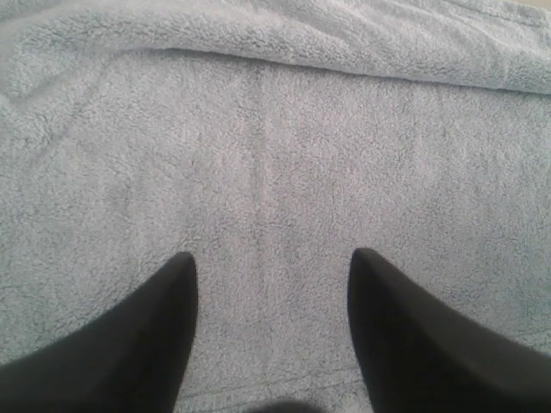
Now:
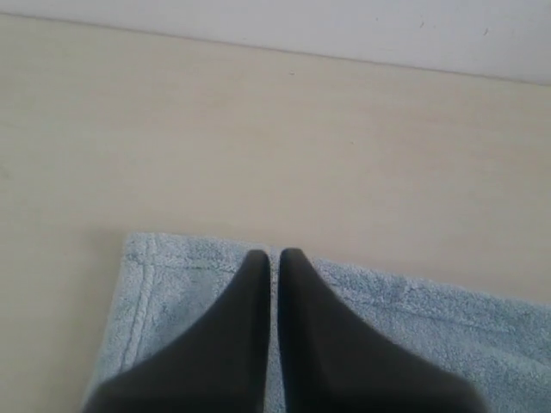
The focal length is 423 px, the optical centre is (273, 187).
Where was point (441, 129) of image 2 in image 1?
out of view
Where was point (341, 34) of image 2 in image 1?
out of view
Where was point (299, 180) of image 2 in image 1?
out of view
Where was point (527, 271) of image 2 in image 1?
out of view
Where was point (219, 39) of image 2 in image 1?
out of view
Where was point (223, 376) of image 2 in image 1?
on the gripper
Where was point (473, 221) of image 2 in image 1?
out of view
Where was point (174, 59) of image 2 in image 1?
out of view
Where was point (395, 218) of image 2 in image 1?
out of view
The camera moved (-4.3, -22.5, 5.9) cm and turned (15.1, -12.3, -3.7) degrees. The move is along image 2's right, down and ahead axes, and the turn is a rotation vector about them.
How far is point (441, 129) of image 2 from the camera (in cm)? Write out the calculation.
Same point in image 1: out of view, so can't triangulate
Depth ≈ 34.6 cm
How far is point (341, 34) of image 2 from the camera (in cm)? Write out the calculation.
Same point in image 1: out of view, so can't triangulate
Depth ≈ 35.8 cm
